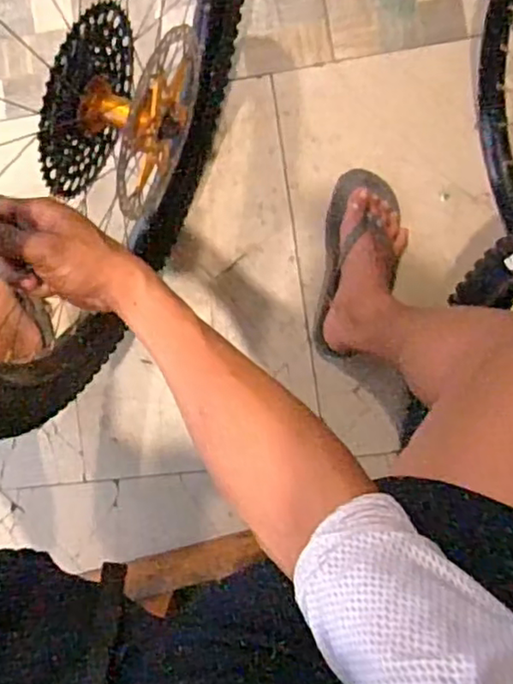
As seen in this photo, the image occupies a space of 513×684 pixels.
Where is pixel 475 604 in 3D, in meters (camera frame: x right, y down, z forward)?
(0.107, 0.129, 0.351)

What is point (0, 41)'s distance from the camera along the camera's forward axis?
98.0 cm

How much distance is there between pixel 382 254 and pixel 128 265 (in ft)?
1.80

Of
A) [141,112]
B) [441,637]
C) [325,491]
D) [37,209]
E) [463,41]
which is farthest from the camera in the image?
[463,41]

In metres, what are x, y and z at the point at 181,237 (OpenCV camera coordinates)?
(-0.122, -0.168, 0.982)

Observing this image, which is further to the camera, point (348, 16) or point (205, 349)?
point (348, 16)

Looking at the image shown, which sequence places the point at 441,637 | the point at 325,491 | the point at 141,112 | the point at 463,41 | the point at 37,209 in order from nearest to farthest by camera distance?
the point at 441,637
the point at 325,491
the point at 37,209
the point at 141,112
the point at 463,41

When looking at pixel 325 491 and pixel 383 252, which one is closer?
pixel 325 491

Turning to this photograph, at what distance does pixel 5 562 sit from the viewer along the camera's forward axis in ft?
1.88

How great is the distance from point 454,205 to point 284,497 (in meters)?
0.68

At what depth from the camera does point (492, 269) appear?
0.81 m

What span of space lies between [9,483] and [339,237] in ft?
2.18

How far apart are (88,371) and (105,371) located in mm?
261

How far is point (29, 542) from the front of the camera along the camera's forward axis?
102.8 cm

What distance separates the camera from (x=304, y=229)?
38.78 inches

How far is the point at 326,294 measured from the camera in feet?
3.17

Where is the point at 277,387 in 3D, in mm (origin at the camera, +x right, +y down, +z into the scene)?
(12, 30, 459)

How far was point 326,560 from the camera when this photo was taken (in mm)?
385

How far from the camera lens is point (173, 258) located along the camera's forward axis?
3.201ft

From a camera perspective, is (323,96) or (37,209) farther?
(323,96)

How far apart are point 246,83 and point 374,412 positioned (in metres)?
0.54

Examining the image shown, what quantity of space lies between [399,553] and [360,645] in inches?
2.06

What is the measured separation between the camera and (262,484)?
1.442 feet
